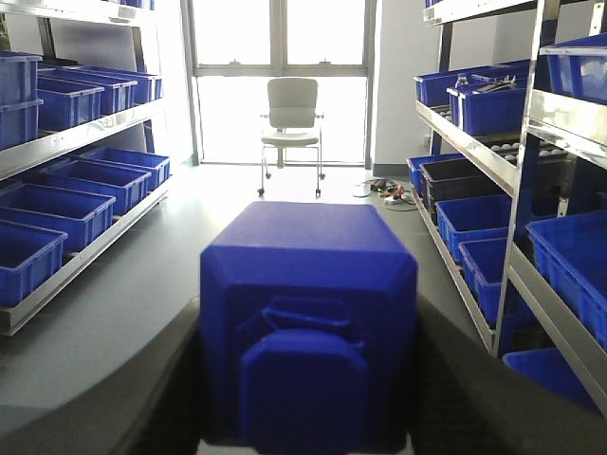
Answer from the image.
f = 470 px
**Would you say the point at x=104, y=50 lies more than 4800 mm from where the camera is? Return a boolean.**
False

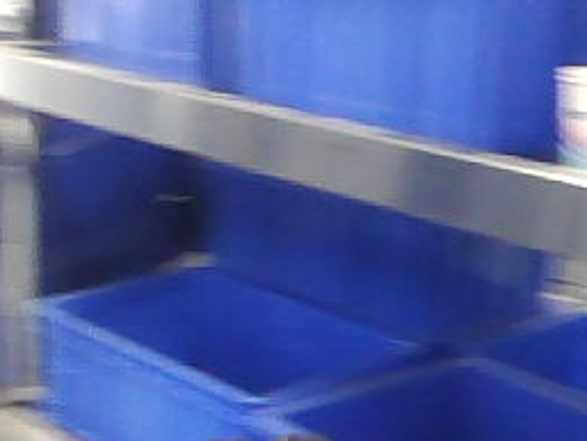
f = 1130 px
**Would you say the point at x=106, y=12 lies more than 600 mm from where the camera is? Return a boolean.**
True

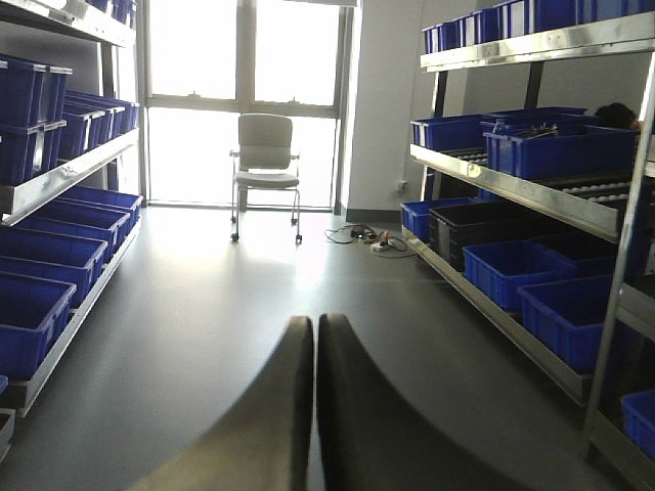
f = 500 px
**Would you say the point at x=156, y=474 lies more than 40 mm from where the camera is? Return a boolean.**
True

